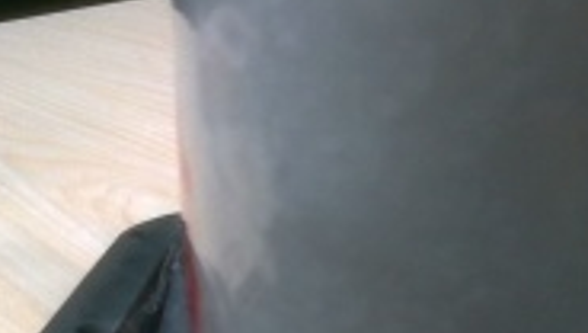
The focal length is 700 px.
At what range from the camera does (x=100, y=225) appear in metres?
0.289

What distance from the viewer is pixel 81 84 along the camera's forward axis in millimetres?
472

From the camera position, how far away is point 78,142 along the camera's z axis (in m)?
0.377

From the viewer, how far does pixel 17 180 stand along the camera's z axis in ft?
1.097

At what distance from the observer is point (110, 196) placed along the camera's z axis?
0.314 m

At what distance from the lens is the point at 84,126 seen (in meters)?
0.400

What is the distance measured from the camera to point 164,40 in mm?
574
